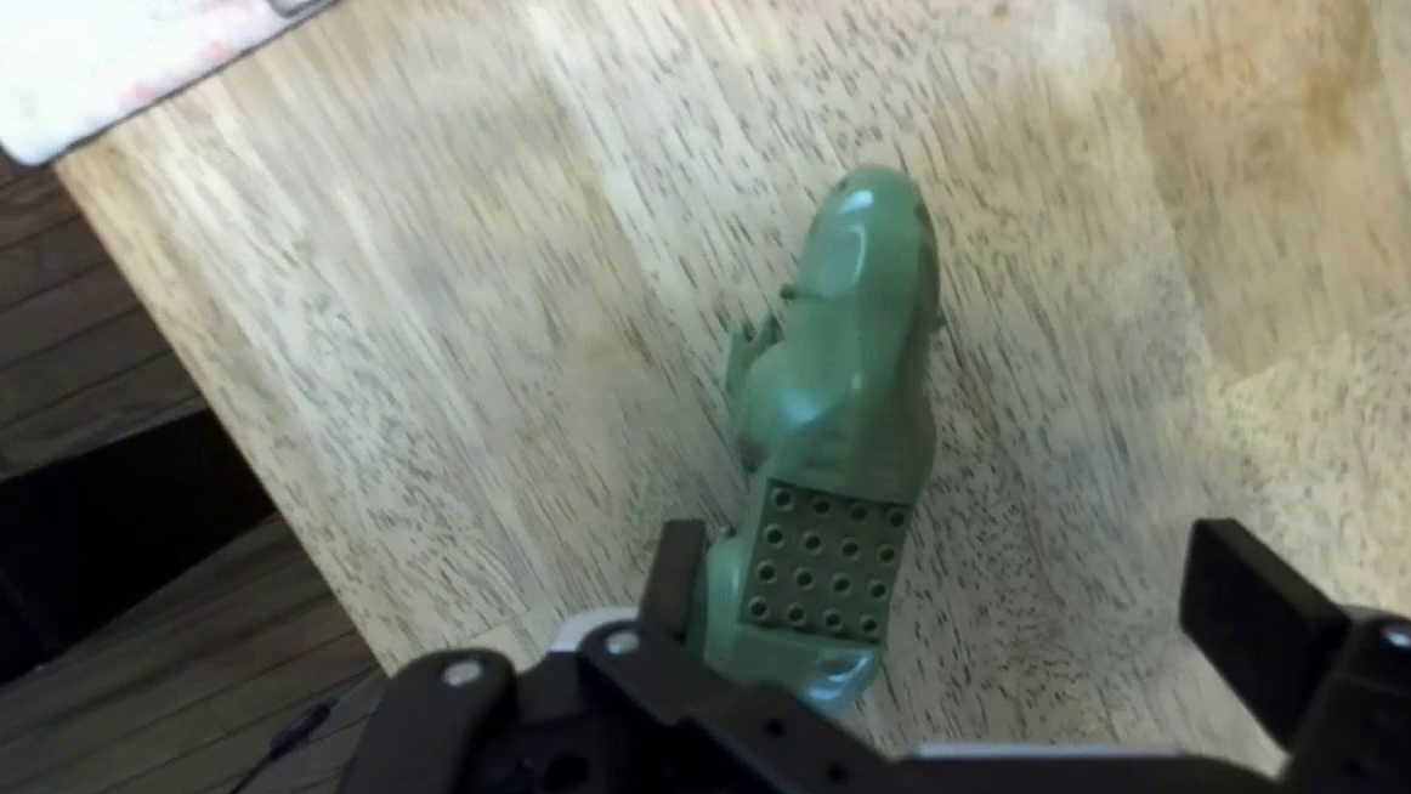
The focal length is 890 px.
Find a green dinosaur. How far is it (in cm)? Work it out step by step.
Location: (837, 413)
Endpoints: (732, 421), (933, 451)
Size in pixels = √((933 − 732)² + (451 − 421)²) = 203 px
True size ≈ 4.2 cm
Distance = focal length × true size ÷ size in pixels = 890 × 4.2 ÷ 203 = 18.4 cm
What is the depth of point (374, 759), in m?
0.093
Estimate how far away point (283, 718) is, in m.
1.121
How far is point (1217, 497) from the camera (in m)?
0.249
